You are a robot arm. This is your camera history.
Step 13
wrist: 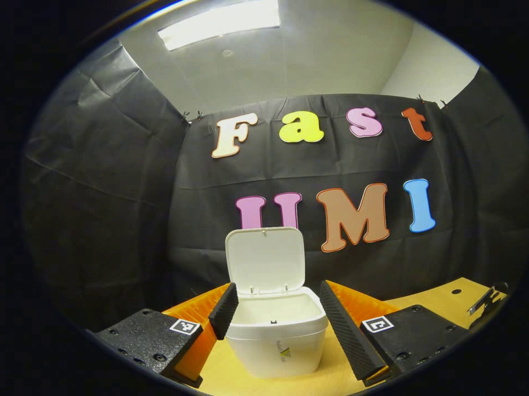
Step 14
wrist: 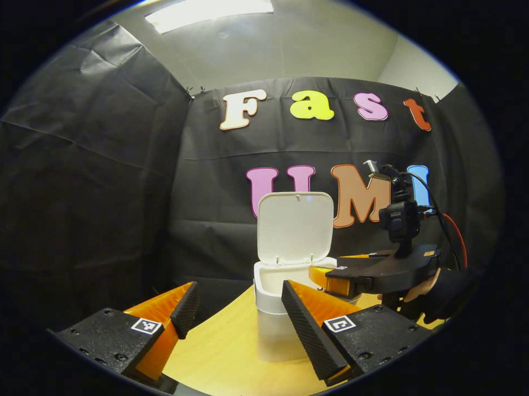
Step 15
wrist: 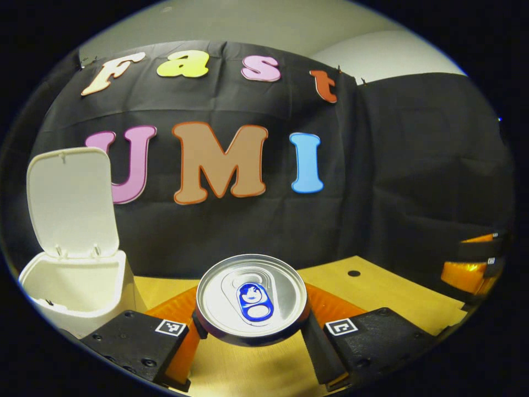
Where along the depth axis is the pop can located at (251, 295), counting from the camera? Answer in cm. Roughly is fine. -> 9 cm
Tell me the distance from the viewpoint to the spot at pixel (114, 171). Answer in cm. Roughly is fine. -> 42 cm
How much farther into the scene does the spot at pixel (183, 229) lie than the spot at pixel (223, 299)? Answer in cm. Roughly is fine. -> 46 cm
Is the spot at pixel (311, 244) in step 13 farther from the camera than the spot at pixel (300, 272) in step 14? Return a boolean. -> true
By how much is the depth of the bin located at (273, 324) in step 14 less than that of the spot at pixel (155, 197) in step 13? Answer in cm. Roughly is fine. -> 48 cm
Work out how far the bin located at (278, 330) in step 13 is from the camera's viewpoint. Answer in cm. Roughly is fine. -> 22 cm
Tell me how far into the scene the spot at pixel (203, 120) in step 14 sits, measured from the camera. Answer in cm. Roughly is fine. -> 89 cm
